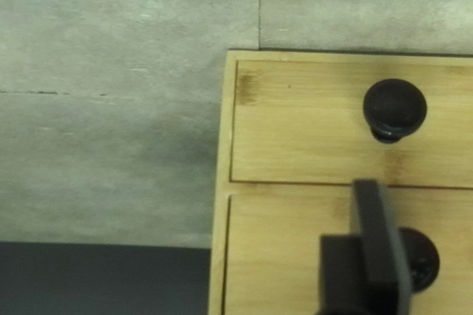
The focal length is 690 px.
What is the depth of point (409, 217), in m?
0.329
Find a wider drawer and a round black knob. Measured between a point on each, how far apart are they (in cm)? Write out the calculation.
Wider drawer: pixel (301, 136), depth: about 34.5 cm
Round black knob: pixel (396, 105), depth: about 32.5 cm
Difference in the image plane: about 4.6 cm
Depth difference = 34.5 - 32.5 = 2.0 cm
Straight-line distance = sqrt(difference in the image plane^2 + depth difference^2) = sqrt(4.6^2 + 2.0^2) = 5.0 cm
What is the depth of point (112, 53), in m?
0.379
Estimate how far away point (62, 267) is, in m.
0.715
